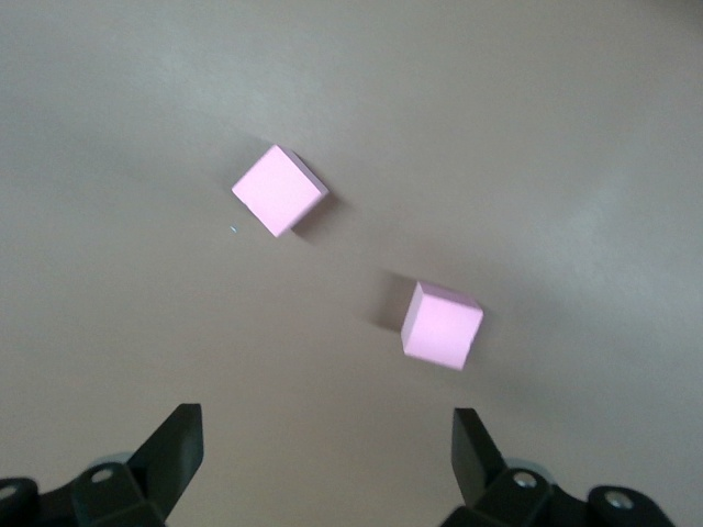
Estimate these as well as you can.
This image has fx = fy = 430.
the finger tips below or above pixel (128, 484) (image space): above
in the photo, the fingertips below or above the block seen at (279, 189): below
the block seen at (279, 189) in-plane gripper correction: left 5.9 cm and up 11.4 cm
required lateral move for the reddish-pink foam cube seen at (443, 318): right
